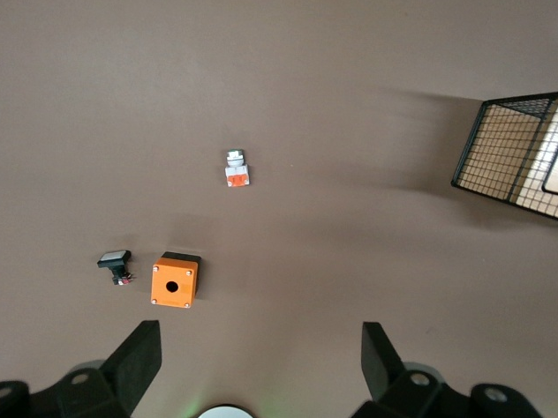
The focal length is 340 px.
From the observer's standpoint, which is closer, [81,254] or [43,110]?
[43,110]

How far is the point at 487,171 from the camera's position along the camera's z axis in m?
0.546

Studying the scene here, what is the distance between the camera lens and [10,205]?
624 mm

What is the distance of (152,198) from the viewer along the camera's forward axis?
62.7cm

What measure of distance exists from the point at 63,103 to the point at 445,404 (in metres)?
0.682

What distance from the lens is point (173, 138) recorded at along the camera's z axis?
1.975ft

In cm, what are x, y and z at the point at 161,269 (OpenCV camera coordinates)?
(-20.4, 10.5, 59.3)

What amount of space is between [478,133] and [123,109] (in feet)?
2.041

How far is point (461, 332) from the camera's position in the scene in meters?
0.707

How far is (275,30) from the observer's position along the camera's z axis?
56.3 cm

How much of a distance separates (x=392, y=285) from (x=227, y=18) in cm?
57.0

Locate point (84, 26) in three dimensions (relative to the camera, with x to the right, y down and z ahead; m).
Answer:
(-0.316, -0.297, 0.556)

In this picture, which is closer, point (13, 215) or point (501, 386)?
point (501, 386)

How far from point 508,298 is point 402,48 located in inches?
21.22

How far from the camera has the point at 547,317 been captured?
27.66 inches

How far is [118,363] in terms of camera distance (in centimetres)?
11.6

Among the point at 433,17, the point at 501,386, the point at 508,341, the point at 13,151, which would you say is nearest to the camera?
the point at 501,386

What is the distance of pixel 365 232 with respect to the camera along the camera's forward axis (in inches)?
25.58

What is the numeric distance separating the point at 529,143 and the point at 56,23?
2.442 ft

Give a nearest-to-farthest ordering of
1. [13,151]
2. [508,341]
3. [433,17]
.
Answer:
[433,17] < [13,151] < [508,341]

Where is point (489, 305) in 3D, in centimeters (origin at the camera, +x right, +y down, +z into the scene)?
(43.4, 19.9, 69.3)

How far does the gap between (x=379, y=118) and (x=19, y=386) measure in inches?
23.58
